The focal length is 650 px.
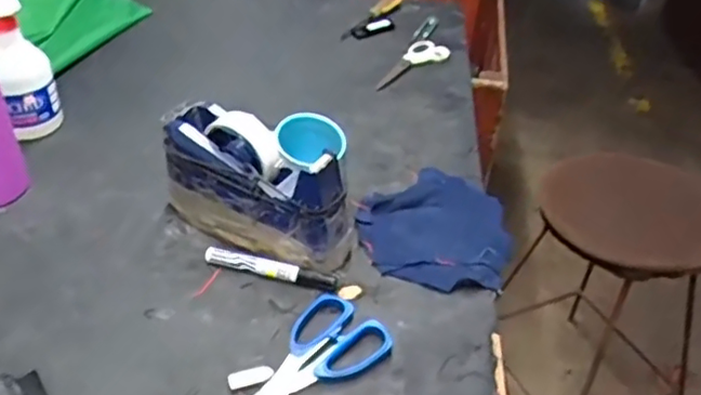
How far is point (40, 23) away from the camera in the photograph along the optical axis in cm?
99.5

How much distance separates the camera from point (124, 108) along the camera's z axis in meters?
0.868

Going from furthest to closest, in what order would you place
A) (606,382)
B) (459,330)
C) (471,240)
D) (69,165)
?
(606,382), (69,165), (471,240), (459,330)

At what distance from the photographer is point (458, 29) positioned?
43.97 inches

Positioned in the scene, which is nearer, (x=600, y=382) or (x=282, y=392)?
(x=282, y=392)

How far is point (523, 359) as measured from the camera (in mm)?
1515

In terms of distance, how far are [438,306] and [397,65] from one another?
487 mm

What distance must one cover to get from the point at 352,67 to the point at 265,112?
0.147 metres

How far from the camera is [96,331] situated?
1.902ft

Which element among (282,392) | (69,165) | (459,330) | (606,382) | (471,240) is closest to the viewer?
(282,392)

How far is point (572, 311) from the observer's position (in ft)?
5.420

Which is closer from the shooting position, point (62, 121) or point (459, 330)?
point (459, 330)

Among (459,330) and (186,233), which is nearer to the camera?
(459,330)

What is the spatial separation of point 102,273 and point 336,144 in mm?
272

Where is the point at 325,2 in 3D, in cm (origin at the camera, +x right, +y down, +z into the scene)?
(-4.4, -33.7, 111.8)

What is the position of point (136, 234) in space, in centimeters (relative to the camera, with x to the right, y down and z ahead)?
(-22.2, 3.8, 67.7)

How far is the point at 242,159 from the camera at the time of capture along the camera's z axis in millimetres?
631

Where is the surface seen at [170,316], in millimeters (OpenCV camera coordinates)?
(-165, 109, 598)

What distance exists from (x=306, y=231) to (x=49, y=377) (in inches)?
9.82

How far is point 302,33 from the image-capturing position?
1.032 meters

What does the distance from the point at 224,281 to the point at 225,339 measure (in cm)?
7.4

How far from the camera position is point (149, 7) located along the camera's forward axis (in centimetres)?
109.1

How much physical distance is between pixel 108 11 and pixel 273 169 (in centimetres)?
57.4
